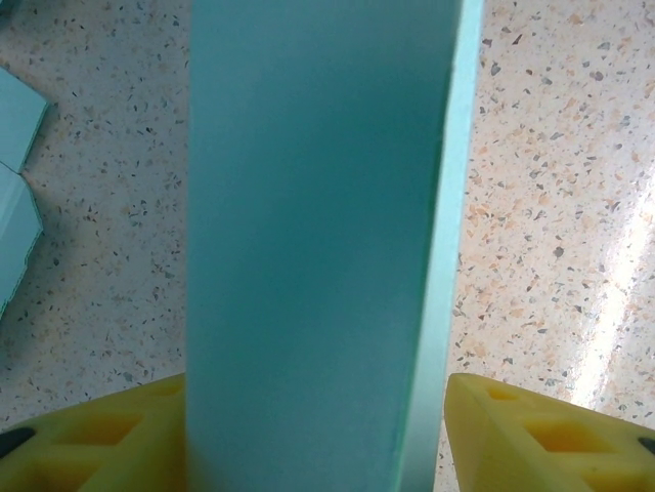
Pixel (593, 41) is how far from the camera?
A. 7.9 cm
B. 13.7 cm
B
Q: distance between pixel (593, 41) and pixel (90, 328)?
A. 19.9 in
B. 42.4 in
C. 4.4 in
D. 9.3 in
D
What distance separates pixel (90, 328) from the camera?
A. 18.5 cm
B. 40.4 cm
A
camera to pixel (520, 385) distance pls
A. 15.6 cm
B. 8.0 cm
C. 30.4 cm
A
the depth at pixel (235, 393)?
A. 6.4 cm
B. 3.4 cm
A
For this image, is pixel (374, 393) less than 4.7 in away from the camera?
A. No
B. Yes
B
